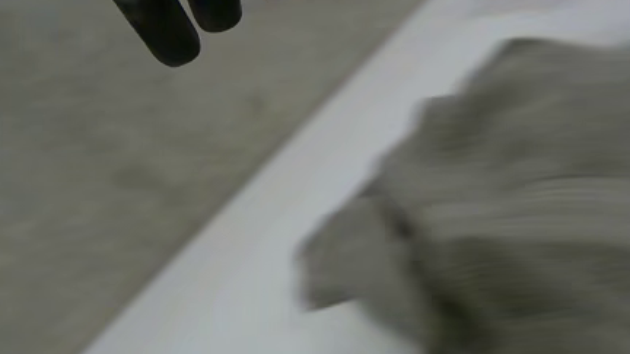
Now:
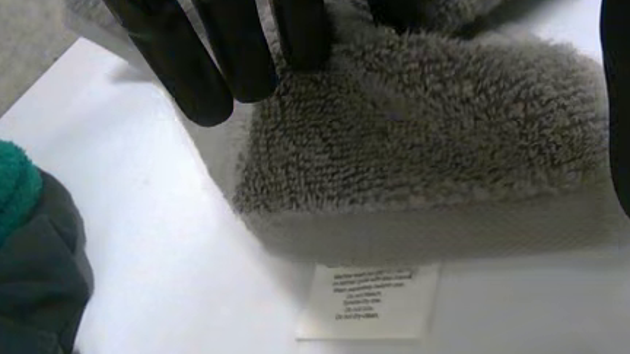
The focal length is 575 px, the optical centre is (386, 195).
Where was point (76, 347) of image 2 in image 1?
out of view
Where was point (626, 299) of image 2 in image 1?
out of view
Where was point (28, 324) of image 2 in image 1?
out of view
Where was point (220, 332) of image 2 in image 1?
out of view
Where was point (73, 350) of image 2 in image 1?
out of view
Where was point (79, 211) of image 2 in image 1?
out of view
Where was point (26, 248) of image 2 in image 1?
out of view
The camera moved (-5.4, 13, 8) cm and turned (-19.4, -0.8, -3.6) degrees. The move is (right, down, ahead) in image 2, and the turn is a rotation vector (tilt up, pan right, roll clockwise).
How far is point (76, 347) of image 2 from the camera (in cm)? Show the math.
In image 1: out of view, so can't triangulate
Depth by eye: about 22.9 cm
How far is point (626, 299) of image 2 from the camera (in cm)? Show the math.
In image 1: out of view, so can't triangulate
Depth by eye: about 14.1 cm
